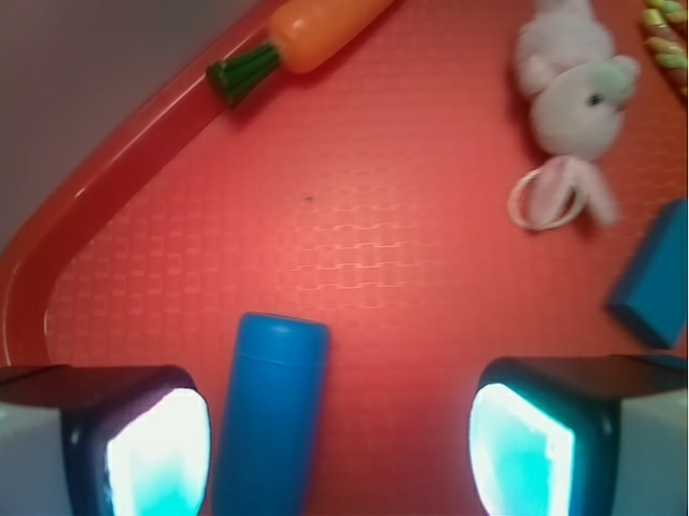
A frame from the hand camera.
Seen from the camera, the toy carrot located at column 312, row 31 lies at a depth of 14.7 cm.
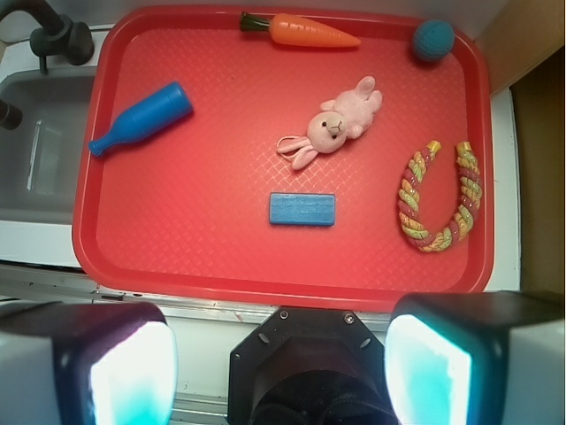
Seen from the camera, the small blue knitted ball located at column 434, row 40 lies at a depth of 27.7 cm.
